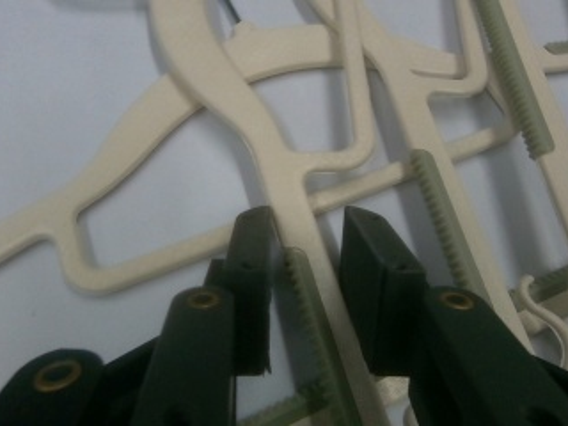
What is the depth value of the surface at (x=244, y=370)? 7.4 centimeters
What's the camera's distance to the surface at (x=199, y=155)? 12.2 centimeters
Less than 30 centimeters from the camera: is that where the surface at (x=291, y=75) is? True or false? true
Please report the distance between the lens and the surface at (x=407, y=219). 12.1 centimeters
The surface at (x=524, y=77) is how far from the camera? 12.9 centimeters
